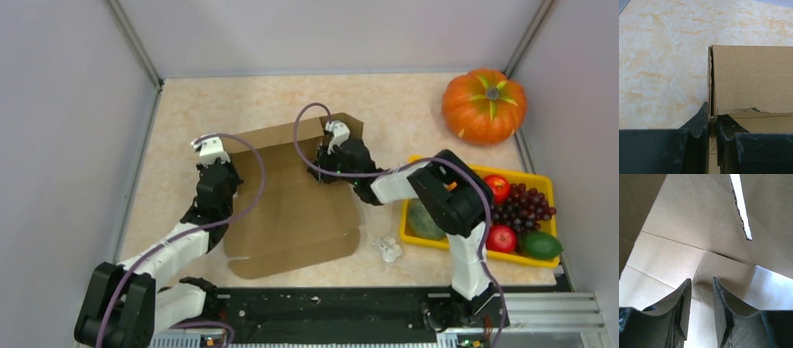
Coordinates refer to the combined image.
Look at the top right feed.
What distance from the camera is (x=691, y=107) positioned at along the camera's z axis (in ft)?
0.904

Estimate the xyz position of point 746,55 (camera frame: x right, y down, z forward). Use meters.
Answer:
(0.031, -0.024, 0.105)

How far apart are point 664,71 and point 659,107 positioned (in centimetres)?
8.1

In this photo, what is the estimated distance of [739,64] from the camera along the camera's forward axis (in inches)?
3.97

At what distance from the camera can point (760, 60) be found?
0.102m

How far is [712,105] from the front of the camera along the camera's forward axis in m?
0.103

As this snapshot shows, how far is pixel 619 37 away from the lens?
0.349m

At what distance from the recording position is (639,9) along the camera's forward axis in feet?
1.302

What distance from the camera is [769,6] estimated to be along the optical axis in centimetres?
42.4

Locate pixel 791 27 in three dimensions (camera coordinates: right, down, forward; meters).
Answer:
(0.241, -0.168, 0.386)

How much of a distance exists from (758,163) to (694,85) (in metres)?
0.271

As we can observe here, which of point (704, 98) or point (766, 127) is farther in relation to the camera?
point (704, 98)

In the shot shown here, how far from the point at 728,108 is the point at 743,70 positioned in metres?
0.031

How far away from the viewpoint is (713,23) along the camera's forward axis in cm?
38.1

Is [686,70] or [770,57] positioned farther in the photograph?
[686,70]

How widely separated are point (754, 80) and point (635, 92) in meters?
0.260

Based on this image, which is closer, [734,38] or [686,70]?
[686,70]
